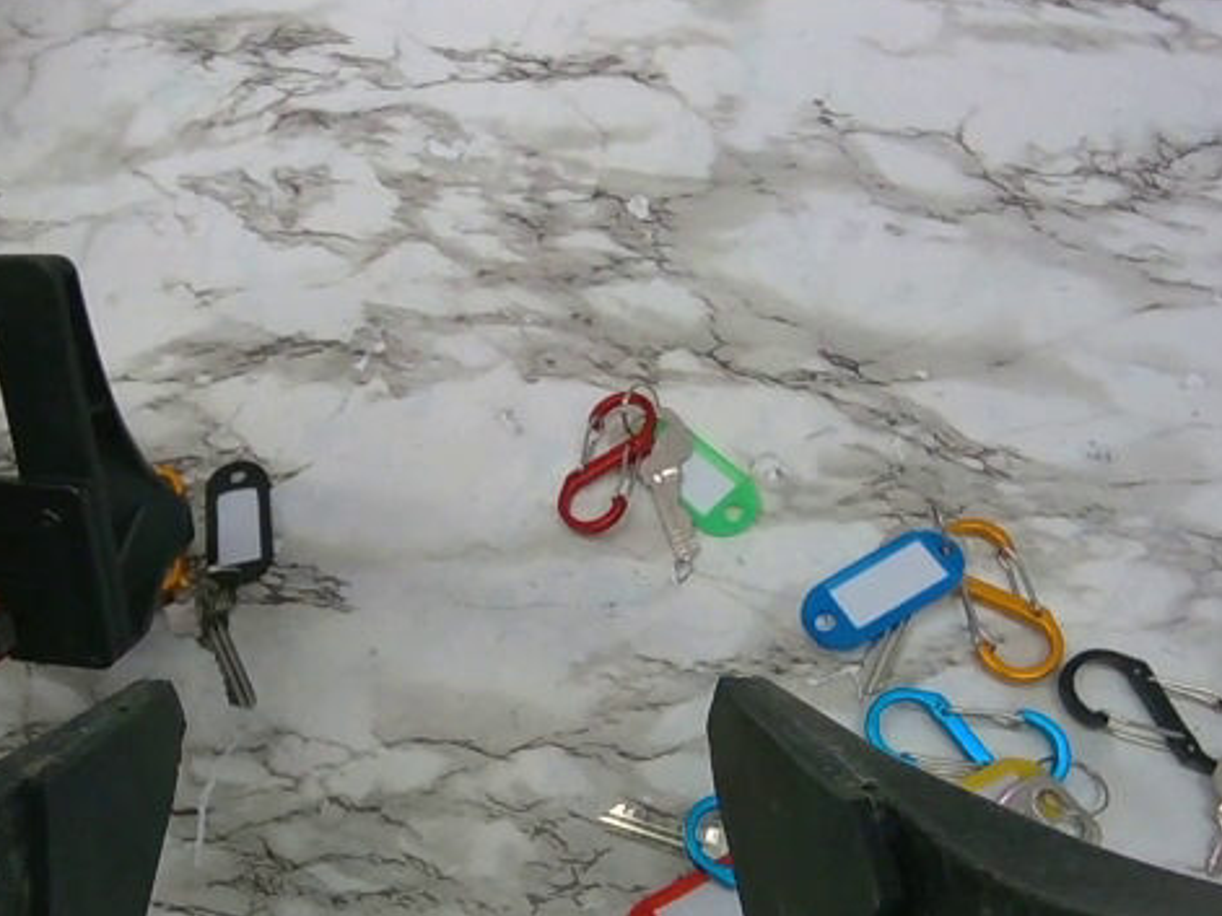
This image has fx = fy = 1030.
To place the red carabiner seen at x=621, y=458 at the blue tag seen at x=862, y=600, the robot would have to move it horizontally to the right in the image.
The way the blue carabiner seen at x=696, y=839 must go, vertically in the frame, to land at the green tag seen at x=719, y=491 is up.
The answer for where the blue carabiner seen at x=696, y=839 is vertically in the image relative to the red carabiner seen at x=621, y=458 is down.
